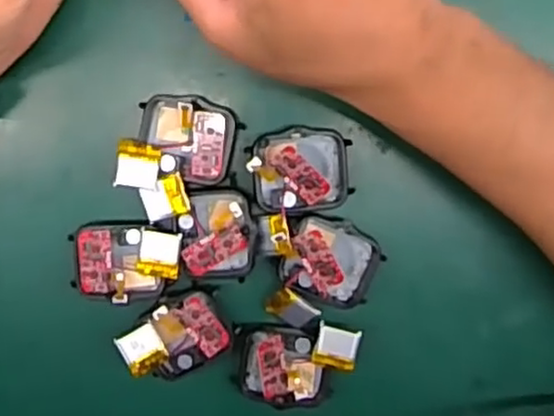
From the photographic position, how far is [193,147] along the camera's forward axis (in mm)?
323

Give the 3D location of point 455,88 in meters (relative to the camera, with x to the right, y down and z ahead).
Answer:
(0.067, -0.045, 0.268)

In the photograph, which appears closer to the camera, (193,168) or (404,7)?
(404,7)

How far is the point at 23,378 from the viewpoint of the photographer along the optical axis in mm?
346

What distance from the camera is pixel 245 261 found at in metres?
0.329

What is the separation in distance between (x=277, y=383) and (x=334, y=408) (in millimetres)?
30

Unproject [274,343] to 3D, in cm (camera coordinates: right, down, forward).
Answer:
(-0.1, 6.5, 33.5)

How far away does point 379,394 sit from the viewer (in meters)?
0.345

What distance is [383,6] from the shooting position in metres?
0.251

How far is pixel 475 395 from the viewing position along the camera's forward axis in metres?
0.352

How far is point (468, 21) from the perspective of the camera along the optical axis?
27.7cm

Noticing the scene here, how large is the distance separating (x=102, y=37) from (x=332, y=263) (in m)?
0.149

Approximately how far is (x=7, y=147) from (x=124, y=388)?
13.2 cm

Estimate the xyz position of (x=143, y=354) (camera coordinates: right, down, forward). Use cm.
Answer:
(-6.3, 6.9, 32.6)

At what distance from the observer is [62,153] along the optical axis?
0.325 m

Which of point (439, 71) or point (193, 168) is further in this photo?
point (193, 168)

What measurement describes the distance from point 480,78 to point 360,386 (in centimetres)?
16.0

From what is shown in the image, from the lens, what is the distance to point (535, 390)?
0.350 meters

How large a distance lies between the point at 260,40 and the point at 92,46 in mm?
104

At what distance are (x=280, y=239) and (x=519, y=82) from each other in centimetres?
12.1
